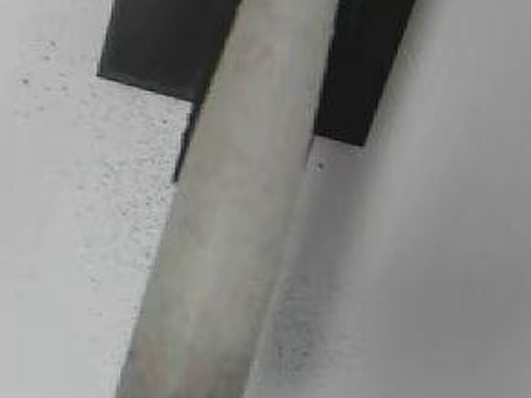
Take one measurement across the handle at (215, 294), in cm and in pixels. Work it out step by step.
True size ≈ 1.8 cm
Opposite edges: (151, 275), (268, 310)
Size in pixels = √((268 - 151)² + (310 - 275)²) = 122 px
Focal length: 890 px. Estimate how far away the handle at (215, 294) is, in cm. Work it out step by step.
Distance from the camera = focal length × true size / size in pixels = 890 × 1.8 / 122 = 13.1 cm
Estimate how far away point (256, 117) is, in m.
0.117
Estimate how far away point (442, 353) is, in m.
0.273
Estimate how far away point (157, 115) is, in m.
0.256
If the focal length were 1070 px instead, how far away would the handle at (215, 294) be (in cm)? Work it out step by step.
Distance from the camera = focal length × true size / size in pixels = 1070 × 1.8 / 122 = 15.8 cm
